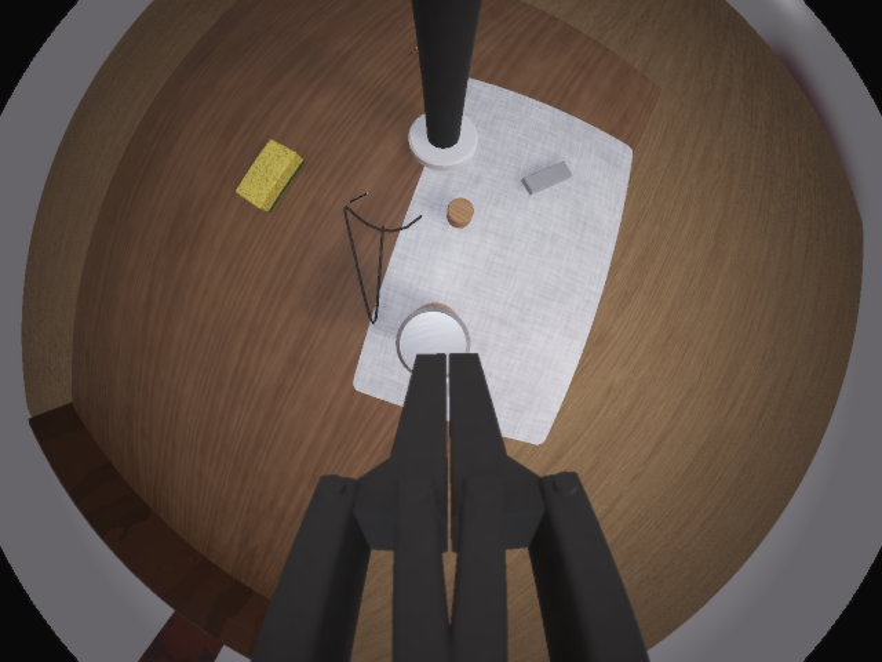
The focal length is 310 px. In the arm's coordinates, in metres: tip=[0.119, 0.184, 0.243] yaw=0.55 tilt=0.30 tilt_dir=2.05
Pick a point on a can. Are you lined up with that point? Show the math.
Can: pixel (432, 334)
Going straight down, the gripper lands at: (442, 324)
Error right in the picture ≈ -0.010 m
Error up in the picture ≈ -0.008 m
Picture right, in the arm's axes = (cos(yaw), sin(yaw)) = (cos(0.55), sin(0.55)) = (0.853, 0.523)
Picture up, in the arm's axes = (-sin(yaw), cos(yaw)) = (-0.523, 0.853)
Move = error right · picture right + error up · picture up = -0.010 · (0.853, 0.523) + (-0.008) · (-0.523, 0.853) = (-0.004, -0.012) m
Target = tip + move = (0.119, 0.184) + (-0.004, -0.012) = (0.115, 0.172) m
Distance to move = √((-0.004)² + (-0.012)²) = 0.013 m
Lined up (within 0.02 m)? 0.013 < 0.02, so yes
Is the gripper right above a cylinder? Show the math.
Cylinder: pixel (459, 213)
Going straight down, the gripper lands at: (442, 324)
Error right in the picture ≈ 0.023 m
Error up in the picture ≈ 0.121 m
Picture right, in the arm's axes = (cos(yaw), sin(yaw)) = (cos(0.55), sin(0.55)) = (0.853, 0.523)
Picture up, in the arm's axes = (-sin(yaw), cos(yaw)) = (-0.523, 0.853)
Move = error right · picture right + error up · picture up = 0.023 · (0.853, 0.523) + 0.121 · (-0.523, 0.853) = (-0.044, 0.115) m
Target = tip + move = (0.119, 0.184) + (-0.044, 0.115) = (0.075, 0.299) m
Distance to move = √((-0.044)² + 0.115²) = 0.123 m
Lined up (within 0.02 m)? 0.123 ≥ 0.02, so no
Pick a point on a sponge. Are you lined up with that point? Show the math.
Sponge: pixel (270, 175)
Going straight down, the gripper lands at: (442, 324)
Error right in the picture ≈ -0.225 m
Error up in the picture ≈ 0.196 m
Picture right, in the arm's axes = (cos(yaw), sin(yaw)) = (cos(0.55), sin(0.55)) = (0.853, 0.523)
Picture up, in the arm's axes = (-sin(yaw), cos(yaw)) = (-0.523, 0.853)
Move = error right · picture right + error up · picture up = -0.225 · (0.853, 0.523) + 0.196 · (-0.523, 0.853) = (-0.294, 0.050) m
Target = tip + move = (0.119, 0.184) + (-0.294, 0.050) = (-0.175, 0.234) m
Distance to move = √((-0.294)² + 0.050²) = 0.298 m
Lined up (within 0.02 m)? 0.298 ≥ 0.02, so no
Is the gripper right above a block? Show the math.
Block: pixel (546, 178)
Going straight down, the gripper lands at: (442, 324)
Error right in the picture ≈ 0.140 m
Error up in the picture ≈ 0.178 m
Picture right, in the arm's axes = (cos(yaw), sin(yaw)) = (cos(0.55), sin(0.55)) = (0.853, 0.523)
Picture up, in the arm's axes = (-sin(yaw), cos(yaw)) = (-0.523, 0.853)
Move = error right · picture right + error up · picture up = 0.140 · (0.853, 0.523) + 0.178 · (-0.523, 0.853) = (0.026, 0.225) m
Target = tip + move = (0.119, 0.184) + (0.026, 0.225) = (0.145, 0.409) m
Distance to move = √(0.026² + 0.225²) = 0.226 m
Lined up (within 0.02 m)? 0.226 ≥ 0.02, so no
